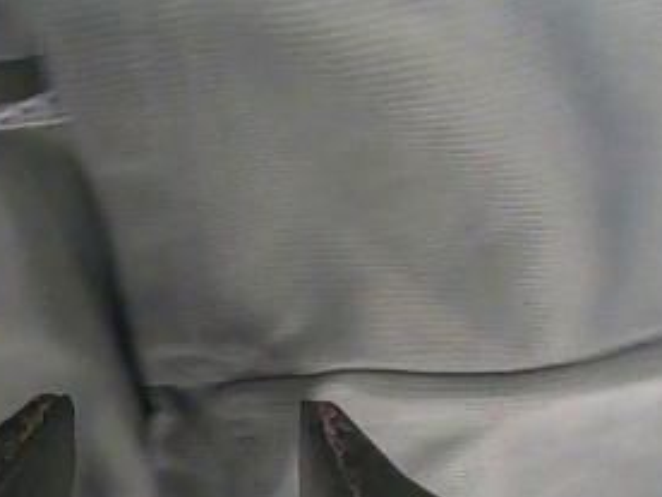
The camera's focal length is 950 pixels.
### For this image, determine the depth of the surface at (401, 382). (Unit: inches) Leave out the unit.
7.3

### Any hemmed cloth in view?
yes

